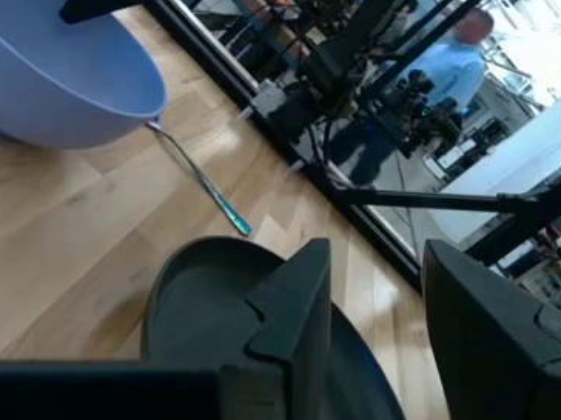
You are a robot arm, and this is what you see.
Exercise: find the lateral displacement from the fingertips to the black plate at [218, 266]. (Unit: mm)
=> Estimate: 105 mm left.
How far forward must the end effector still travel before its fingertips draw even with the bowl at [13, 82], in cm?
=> 17.2 cm along the approach axis.
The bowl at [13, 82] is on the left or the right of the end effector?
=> Going by the photo, left.
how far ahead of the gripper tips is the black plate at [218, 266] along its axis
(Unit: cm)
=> Estimated 24.3 cm.
